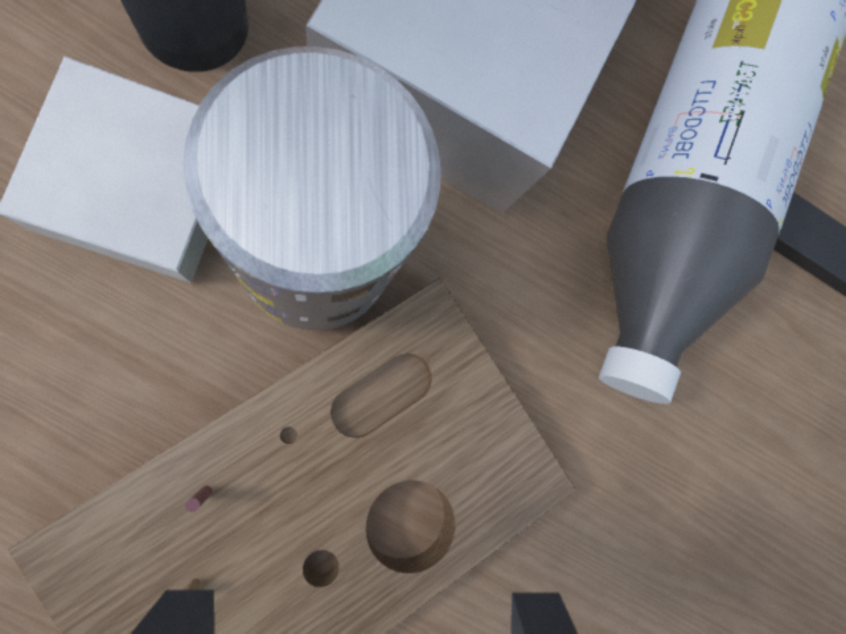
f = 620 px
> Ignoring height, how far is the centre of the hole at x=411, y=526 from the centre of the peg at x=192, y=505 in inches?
roughly 3.2 in
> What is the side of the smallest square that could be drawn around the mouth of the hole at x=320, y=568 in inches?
roughly 0.6 in
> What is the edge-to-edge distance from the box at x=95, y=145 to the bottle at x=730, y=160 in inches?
roughly 6.4 in
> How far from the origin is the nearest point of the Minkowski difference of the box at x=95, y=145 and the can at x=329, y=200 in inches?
roughly 0.5 in
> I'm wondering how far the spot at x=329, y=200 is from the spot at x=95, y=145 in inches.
roughly 5.3 in
